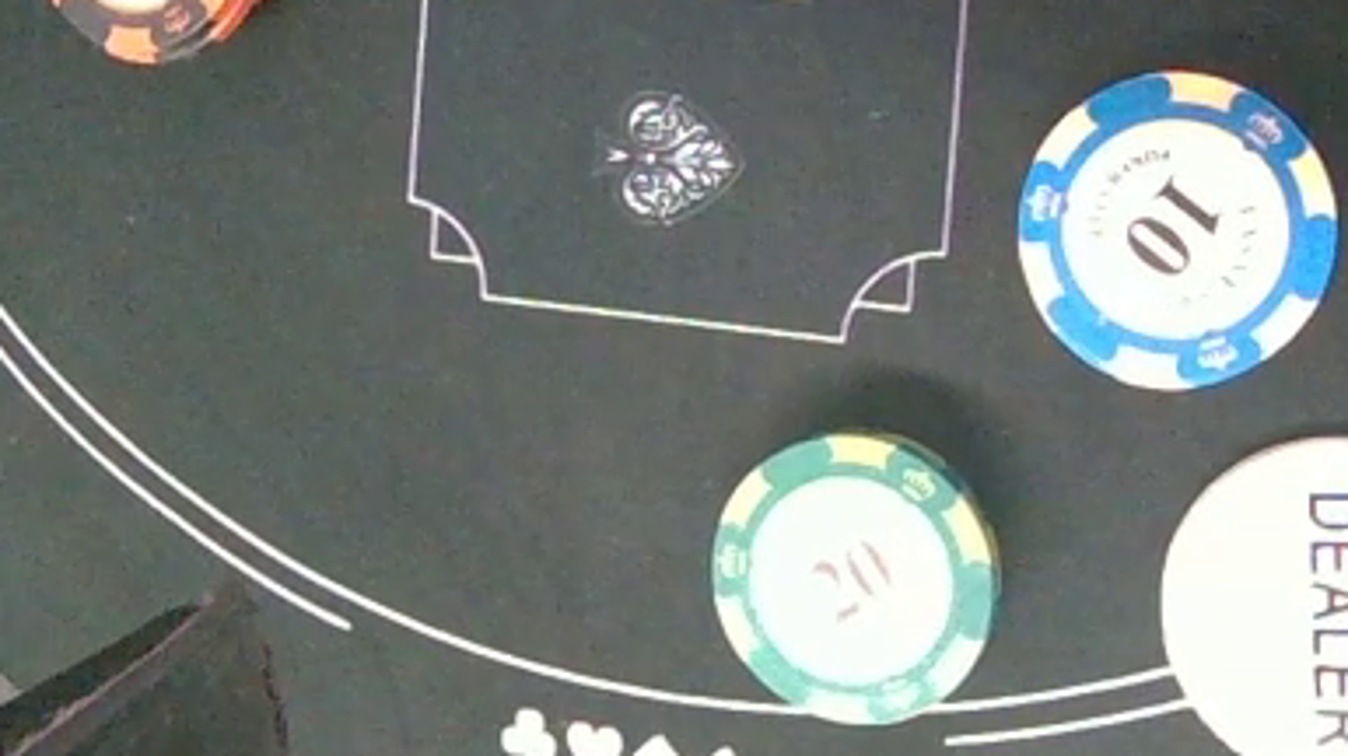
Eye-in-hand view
Question: Estimate depth: the blue-and-white chip at (1178, 211). Report lengths in centimetres.
Answer: 17.5 centimeters

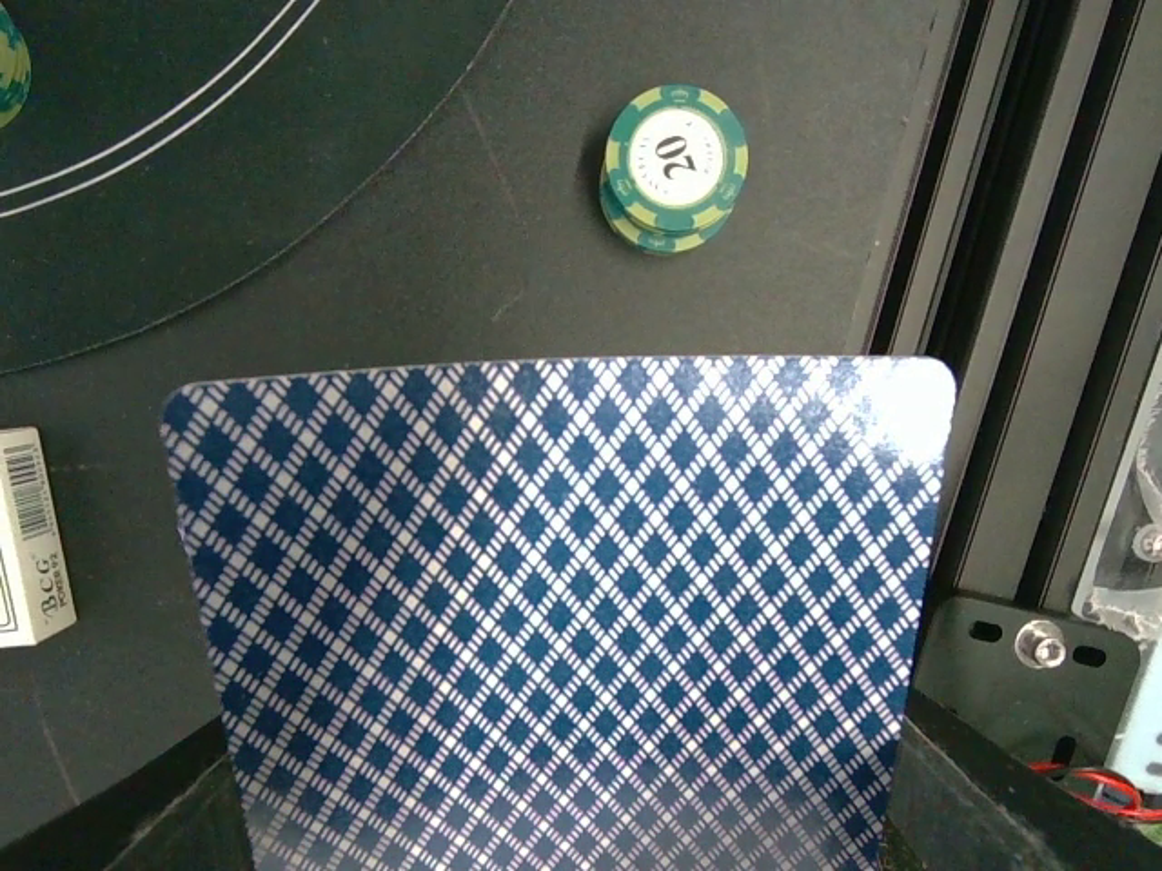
Question: Estimate depth: the green chip at (676, 149). Report lengths in centimetres.
Answer: 19.8 centimeters

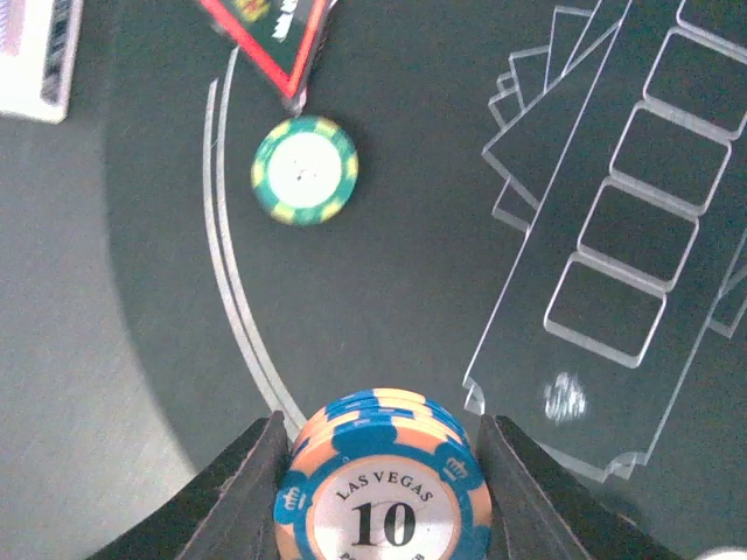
Question: Estimate depth: the green chip. Report lengths in centimetres.
Answer: 17.6 centimeters

